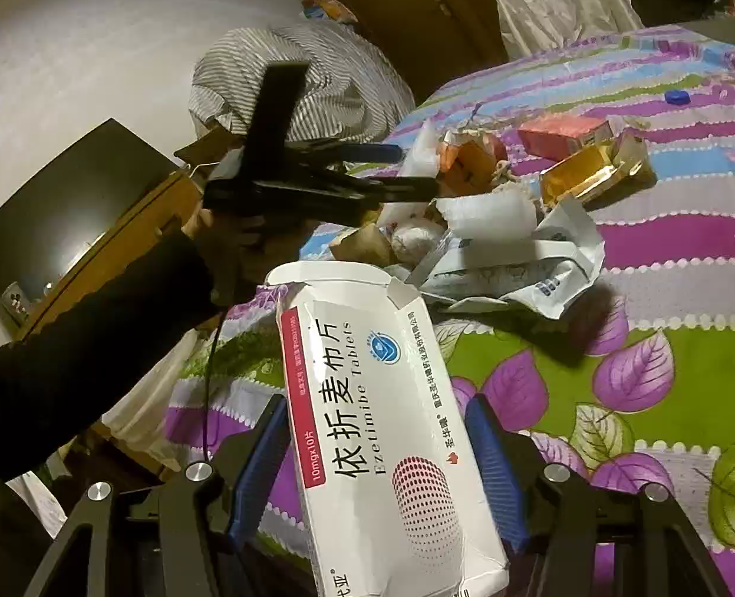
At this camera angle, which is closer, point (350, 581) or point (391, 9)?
point (350, 581)

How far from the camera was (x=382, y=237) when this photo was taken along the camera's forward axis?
31.4cm

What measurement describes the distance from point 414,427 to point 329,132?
157.2 cm

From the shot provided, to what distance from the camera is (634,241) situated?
18.9 cm

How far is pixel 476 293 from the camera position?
0.710ft

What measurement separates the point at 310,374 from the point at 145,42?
83.77 inches

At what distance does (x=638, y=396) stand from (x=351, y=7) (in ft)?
9.834

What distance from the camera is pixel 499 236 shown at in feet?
0.614

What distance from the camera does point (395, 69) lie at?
7.605ft

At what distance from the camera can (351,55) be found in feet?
5.878

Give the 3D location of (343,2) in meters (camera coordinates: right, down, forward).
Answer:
(-0.205, -2.257, 2.076)

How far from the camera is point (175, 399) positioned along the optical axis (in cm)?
40.6

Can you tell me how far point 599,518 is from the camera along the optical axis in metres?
0.057

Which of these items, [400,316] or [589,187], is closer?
[400,316]

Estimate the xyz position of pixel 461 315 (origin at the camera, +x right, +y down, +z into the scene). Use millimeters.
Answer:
(61, 11, 232)

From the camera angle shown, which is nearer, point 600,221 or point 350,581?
point 350,581

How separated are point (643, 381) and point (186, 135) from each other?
6.026ft

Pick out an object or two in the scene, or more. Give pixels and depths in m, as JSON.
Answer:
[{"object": "white tablet box", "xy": [379, 436], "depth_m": 0.095}]
